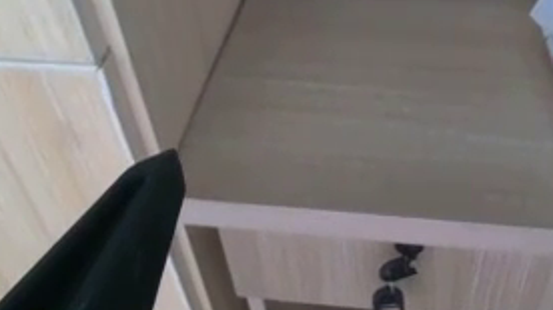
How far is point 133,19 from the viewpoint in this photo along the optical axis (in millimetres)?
414

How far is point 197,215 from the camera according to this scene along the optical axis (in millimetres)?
474

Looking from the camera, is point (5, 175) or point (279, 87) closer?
point (5, 175)

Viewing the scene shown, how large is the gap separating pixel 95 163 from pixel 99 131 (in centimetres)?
3.2

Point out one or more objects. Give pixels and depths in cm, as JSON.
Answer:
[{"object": "keyed lock", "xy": [387, 293], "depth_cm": 47.6}]

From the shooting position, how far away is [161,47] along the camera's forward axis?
461 millimetres

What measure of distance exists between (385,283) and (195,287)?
16.6 cm

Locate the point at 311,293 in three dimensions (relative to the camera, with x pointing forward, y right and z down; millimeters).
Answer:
(538, 31, 115)

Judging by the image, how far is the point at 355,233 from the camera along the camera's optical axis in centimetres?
45.0

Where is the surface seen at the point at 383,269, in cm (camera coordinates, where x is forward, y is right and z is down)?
(47.1, 7.9, 8.4)

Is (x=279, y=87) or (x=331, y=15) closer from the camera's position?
(x=279, y=87)

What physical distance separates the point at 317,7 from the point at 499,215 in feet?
0.891

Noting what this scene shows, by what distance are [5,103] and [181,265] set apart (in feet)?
0.596

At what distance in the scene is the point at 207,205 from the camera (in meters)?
0.466

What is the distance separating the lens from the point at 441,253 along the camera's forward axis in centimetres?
46.4

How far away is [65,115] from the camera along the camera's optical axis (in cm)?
43.2

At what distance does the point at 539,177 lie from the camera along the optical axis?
0.445 metres
